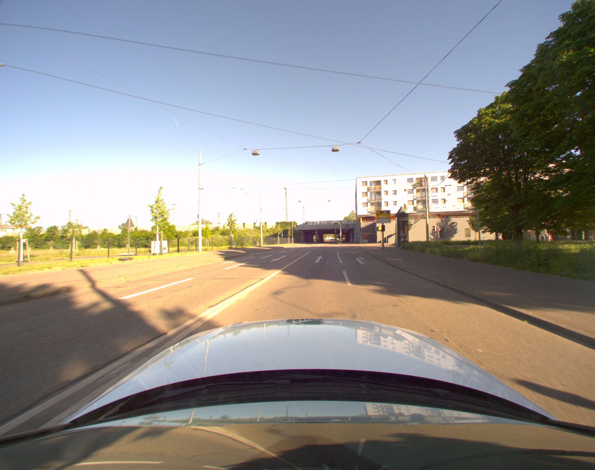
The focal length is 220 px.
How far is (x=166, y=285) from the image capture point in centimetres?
747

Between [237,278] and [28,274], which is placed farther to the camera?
[28,274]

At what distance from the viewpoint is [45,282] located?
7.78 m

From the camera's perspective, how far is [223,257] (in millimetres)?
18913

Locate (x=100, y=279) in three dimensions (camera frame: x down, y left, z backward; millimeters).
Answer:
(1746, 7832, -8659)

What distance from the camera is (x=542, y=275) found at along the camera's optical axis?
760cm

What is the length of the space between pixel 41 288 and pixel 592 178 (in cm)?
2451

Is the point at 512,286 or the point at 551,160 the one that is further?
the point at 551,160

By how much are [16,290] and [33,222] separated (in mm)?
21385

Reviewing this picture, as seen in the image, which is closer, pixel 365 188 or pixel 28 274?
pixel 28 274

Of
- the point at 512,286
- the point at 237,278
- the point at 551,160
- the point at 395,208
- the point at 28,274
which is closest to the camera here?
the point at 512,286

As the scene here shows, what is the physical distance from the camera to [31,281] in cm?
799

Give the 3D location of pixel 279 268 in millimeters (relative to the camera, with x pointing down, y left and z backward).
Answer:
(1712, 1097, -11119)

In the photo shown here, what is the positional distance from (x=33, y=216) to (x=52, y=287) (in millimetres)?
21483

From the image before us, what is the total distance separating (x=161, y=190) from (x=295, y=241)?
57540mm

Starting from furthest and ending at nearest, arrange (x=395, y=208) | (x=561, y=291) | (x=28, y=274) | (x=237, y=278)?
(x=395, y=208) → (x=28, y=274) → (x=237, y=278) → (x=561, y=291)

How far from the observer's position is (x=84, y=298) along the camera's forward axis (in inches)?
240

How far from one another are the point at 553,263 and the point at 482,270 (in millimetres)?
2079

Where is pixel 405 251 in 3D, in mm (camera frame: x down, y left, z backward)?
(1742, -10385, -22198)

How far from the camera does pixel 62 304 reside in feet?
18.0

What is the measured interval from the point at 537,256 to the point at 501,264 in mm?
1513

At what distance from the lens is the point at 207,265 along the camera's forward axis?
13.9 meters

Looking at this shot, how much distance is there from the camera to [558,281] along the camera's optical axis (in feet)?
21.6
